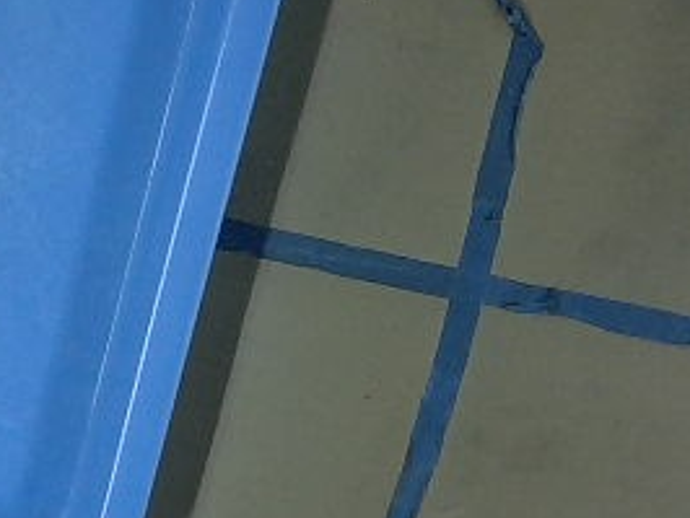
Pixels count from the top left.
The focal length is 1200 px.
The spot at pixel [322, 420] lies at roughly 384 mm from the camera.
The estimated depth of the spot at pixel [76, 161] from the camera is 361 mm.
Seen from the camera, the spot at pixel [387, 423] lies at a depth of 385 mm.
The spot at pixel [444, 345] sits 379 mm from the camera.
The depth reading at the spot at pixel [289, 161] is 363 mm.
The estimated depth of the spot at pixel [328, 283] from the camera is 373 mm.
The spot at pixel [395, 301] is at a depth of 375 mm.
